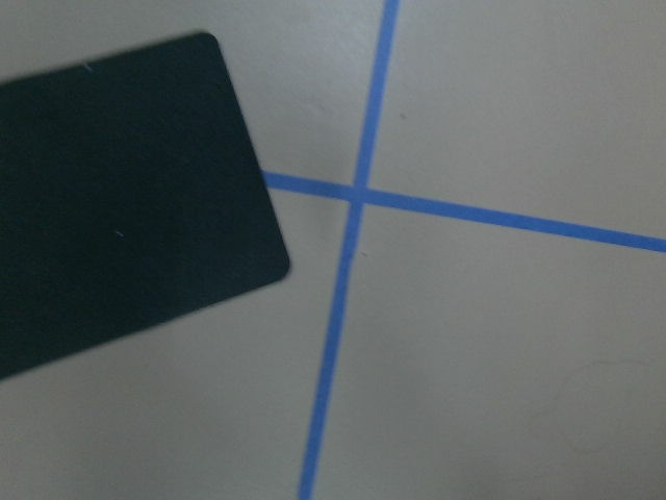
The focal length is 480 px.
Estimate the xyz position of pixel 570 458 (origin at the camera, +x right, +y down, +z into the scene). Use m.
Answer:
(0.175, 0.155, 0.353)

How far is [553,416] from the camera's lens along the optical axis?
1.142 ft

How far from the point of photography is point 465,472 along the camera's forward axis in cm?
33.7

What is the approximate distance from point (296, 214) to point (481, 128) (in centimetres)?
13.9

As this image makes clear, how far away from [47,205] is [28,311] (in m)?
0.063

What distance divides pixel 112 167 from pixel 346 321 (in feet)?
0.562

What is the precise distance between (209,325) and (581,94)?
0.300 m

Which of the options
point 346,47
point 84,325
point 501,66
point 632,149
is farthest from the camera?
point 632,149

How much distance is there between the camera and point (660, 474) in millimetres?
370

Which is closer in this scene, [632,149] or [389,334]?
[389,334]

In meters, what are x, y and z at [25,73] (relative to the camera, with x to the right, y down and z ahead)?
(-0.176, -0.100, 0.273)

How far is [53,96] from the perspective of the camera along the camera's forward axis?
0.275 m

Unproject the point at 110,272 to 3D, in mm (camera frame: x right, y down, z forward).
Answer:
(-133, 14, 286)

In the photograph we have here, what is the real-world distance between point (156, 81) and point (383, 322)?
20.6 cm

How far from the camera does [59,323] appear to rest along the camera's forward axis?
11.12 inches

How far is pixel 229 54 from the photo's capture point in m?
0.293

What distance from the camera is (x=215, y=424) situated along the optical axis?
30.2cm

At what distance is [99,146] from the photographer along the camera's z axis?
281mm

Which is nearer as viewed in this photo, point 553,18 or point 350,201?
point 350,201

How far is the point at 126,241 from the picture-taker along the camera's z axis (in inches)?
11.29

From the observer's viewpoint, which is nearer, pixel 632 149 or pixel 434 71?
pixel 434 71

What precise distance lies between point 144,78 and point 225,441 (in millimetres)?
228

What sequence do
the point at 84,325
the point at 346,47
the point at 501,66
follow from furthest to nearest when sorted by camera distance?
the point at 501,66 > the point at 346,47 > the point at 84,325
